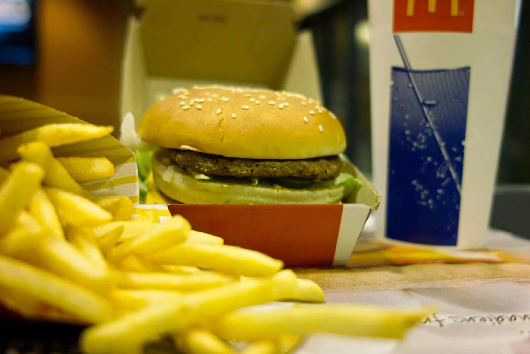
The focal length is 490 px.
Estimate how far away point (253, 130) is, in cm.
24.0
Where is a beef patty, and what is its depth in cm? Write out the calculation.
Pixel: (257, 166)
Edges: (170, 158), (338, 171)
Apparent span = √((338 - 170)² + (171 - 158)²) = 169 px
Physical span ≈ 8.5 cm
Depth = focal length · physical span / apparent span = 490 · 8.5 / 169 = 24.6 cm
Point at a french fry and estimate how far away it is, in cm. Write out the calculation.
Pixel: (318, 321)
Edges: (211, 324), (431, 310)
Apparent span = √((431 - 211)² + (324 - 310)²) = 220 px
Physical span ≈ 6.6 cm
Depth = focal length · physical span / apparent span = 490 · 6.6 / 220 = 14.7 cm
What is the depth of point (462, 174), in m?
0.267
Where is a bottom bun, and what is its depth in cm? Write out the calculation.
Pixel: (230, 190)
Edges: (154, 179), (338, 201)
Apparent span = √((338 - 154)² + (201 - 179)²) = 185 px
Physical span ≈ 9.5 cm
Depth = focal length · physical span / apparent span = 490 · 9.5 / 185 = 25.2 cm
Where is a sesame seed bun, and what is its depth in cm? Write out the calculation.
Pixel: (243, 125)
Edges: (144, 117), (343, 131)
Apparent span = √((343 - 144)² + (131 - 117)²) = 199 px
Physical span ≈ 10.2 cm
Depth = focal length · physical span / apparent span = 490 · 10.2 / 199 = 25.1 cm
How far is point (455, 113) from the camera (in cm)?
26.2
